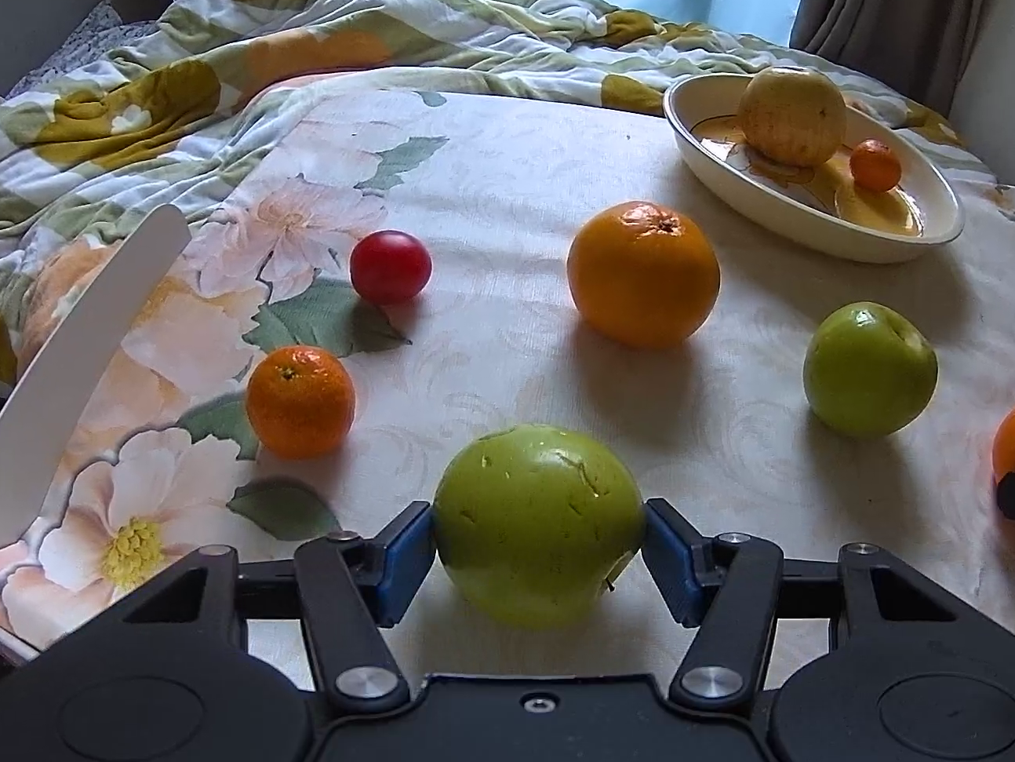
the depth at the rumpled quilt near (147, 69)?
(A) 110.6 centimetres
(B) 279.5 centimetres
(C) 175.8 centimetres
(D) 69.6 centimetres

(D) 69.6 centimetres

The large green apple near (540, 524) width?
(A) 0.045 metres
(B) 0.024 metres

(A) 0.045 metres

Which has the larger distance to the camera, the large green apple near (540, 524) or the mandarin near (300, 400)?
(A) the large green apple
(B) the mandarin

(B) the mandarin

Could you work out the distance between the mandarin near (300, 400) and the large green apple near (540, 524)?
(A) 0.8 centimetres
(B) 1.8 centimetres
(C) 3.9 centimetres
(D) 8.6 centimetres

(D) 8.6 centimetres

